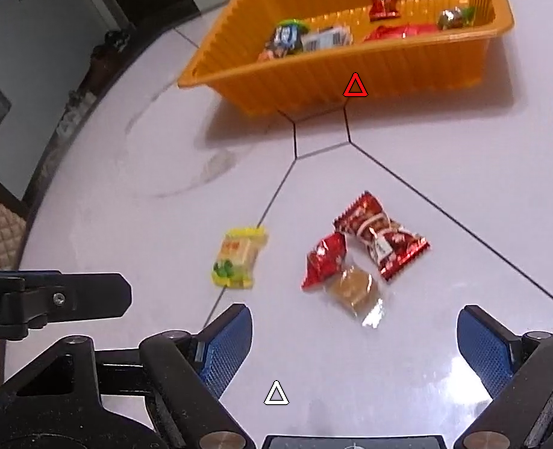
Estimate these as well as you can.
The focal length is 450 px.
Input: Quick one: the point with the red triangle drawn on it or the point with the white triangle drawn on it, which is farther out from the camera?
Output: The farther one is the point with the red triangle drawn on it.
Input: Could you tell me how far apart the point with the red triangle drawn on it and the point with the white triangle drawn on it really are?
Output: The distance is about 24.1 centimetres.
